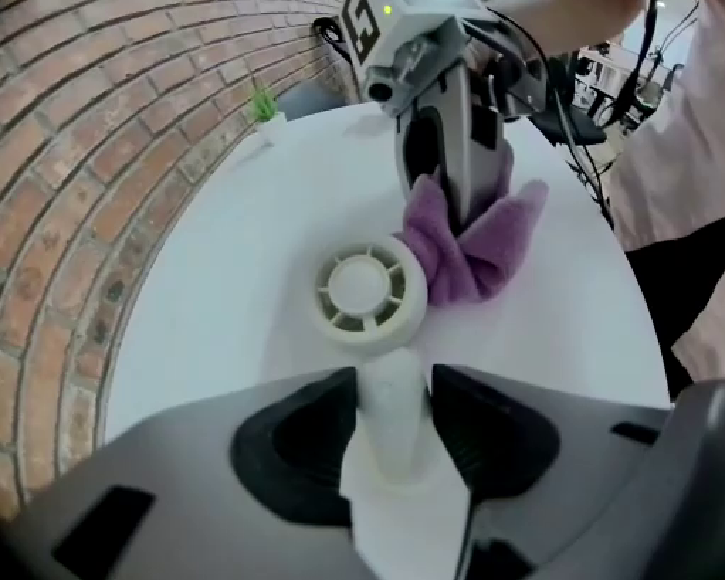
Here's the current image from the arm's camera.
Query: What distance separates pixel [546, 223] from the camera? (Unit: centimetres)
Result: 14.1
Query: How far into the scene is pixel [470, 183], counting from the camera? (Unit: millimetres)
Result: 93
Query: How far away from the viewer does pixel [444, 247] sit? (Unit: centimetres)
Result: 10.9
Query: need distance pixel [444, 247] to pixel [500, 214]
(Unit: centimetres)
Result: 3.4
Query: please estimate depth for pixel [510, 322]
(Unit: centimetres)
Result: 12.2
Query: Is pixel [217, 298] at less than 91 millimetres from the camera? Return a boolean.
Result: false
